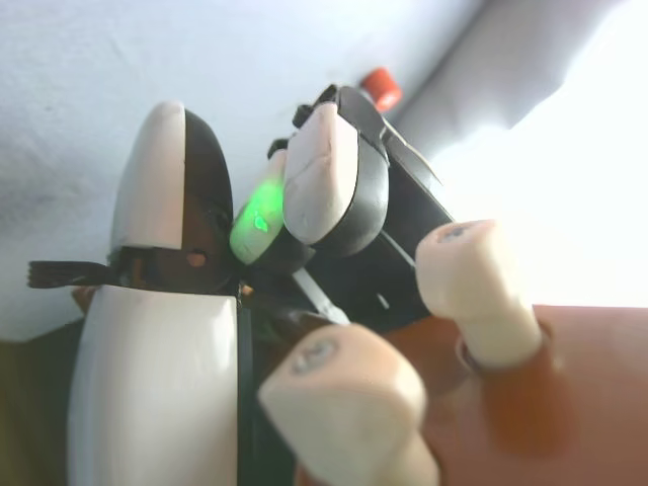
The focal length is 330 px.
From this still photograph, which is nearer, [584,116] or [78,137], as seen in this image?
[78,137]

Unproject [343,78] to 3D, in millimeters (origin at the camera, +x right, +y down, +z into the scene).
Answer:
(-3, -181, 335)

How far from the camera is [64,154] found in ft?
0.775

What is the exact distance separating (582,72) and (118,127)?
0.401 metres

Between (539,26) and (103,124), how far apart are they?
0.382 metres

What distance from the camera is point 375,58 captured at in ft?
1.090

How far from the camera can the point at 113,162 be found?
0.269 meters

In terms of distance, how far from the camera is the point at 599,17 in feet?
0.894

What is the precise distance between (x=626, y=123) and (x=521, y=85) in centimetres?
10.5

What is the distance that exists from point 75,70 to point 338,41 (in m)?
0.192

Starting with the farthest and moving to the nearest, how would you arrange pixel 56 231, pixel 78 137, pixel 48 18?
pixel 56 231, pixel 78 137, pixel 48 18

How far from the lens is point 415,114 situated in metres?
0.479

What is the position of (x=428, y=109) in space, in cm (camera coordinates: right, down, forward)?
(11.2, -20.4, 45.6)

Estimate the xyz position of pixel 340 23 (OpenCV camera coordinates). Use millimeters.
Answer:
(-5, -187, 265)

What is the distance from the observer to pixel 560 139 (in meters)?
0.362

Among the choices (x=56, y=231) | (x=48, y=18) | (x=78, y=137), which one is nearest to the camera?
(x=48, y=18)

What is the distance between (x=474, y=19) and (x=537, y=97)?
0.351 feet

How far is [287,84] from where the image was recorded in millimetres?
297

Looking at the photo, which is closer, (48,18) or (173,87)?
(48,18)

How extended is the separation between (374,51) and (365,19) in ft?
0.153

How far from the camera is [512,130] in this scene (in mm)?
386

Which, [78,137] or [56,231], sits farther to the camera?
[56,231]

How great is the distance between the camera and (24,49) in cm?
16.1
